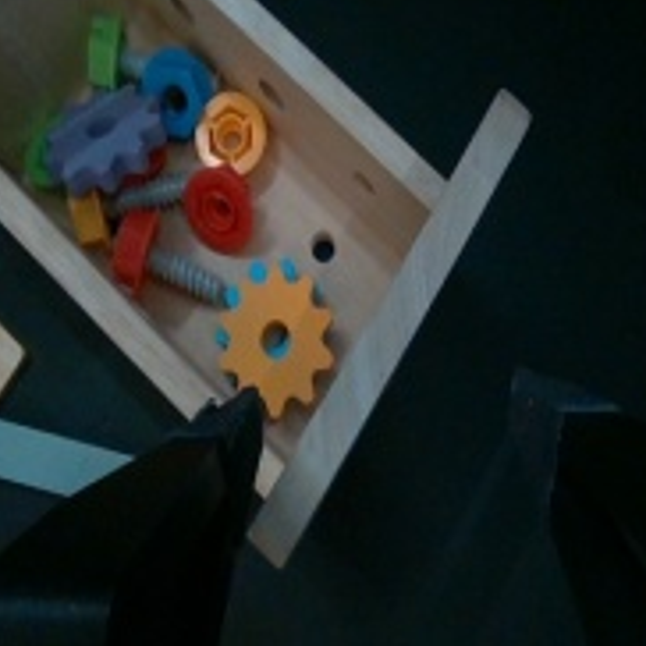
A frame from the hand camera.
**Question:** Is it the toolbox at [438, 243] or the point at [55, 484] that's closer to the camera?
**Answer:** toolbox at [438, 243]

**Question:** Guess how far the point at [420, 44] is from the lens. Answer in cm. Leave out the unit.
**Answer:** 30

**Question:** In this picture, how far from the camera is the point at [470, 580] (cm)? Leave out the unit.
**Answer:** 26

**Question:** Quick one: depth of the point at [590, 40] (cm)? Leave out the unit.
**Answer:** 30

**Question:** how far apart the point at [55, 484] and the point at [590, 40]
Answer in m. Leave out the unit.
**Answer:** 0.32

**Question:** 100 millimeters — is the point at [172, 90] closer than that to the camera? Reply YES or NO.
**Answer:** NO.

